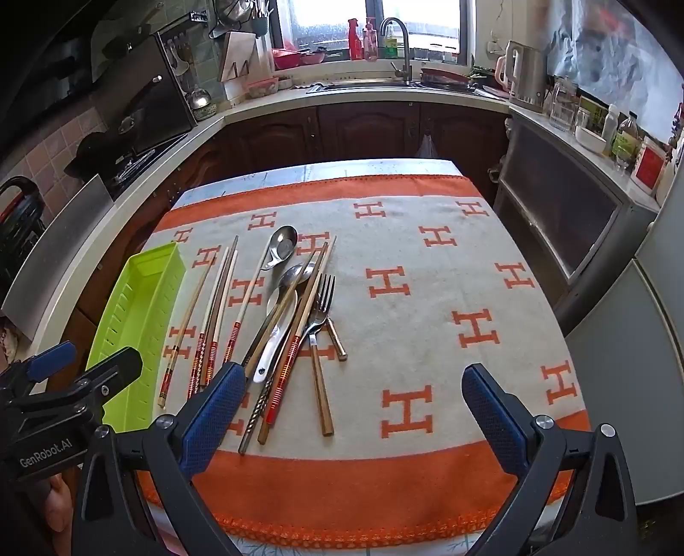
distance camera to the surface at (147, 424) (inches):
8
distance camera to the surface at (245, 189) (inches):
19
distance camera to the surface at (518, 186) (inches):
31
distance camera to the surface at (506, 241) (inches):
14
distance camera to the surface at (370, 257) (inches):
13
